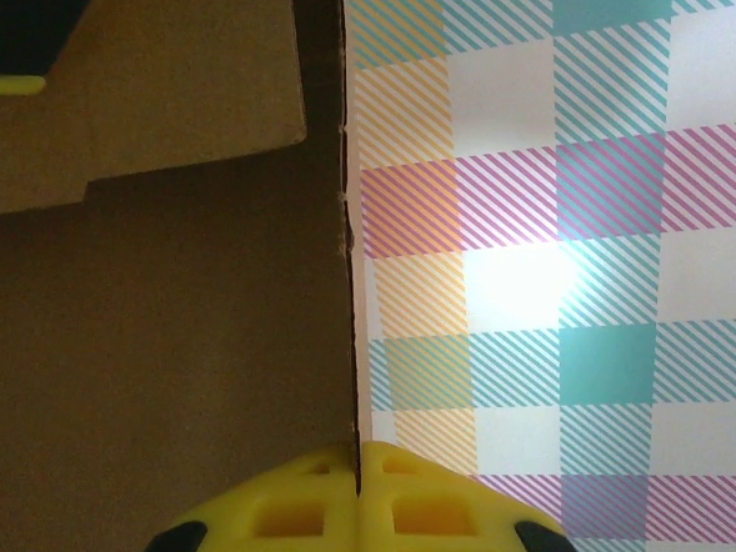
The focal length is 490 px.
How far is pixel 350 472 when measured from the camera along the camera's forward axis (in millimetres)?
77

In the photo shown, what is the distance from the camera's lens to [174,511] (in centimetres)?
13.0

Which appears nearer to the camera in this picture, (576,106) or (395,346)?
(576,106)

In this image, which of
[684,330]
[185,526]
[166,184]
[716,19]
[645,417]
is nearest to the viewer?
[185,526]

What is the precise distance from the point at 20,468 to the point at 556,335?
45.7 centimetres

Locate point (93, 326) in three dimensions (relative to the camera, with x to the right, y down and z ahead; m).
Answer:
(-0.077, 0.014, 0.133)

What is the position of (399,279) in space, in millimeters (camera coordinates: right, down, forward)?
(31, 3, 495)

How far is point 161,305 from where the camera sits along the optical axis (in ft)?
0.431

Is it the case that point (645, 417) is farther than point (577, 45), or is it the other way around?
point (645, 417)

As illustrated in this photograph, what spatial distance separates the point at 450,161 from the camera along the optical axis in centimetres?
45.4

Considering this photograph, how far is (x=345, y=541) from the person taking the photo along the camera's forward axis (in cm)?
6.0

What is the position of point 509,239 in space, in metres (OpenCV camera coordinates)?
(0.133, -0.035, 0.469)

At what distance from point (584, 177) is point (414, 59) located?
0.183m

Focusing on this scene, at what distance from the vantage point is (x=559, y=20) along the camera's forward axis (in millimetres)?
408

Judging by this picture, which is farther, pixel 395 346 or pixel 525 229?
pixel 395 346

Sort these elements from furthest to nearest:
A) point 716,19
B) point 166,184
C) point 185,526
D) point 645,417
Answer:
1. point 645,417
2. point 716,19
3. point 166,184
4. point 185,526

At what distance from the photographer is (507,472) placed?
1.803 ft

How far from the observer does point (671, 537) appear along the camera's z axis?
21.53 inches

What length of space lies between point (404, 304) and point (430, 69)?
22.1 cm

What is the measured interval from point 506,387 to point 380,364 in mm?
134

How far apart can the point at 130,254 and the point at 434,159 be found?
0.362 metres

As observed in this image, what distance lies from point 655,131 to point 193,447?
1.465 feet

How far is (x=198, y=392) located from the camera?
5.11 inches
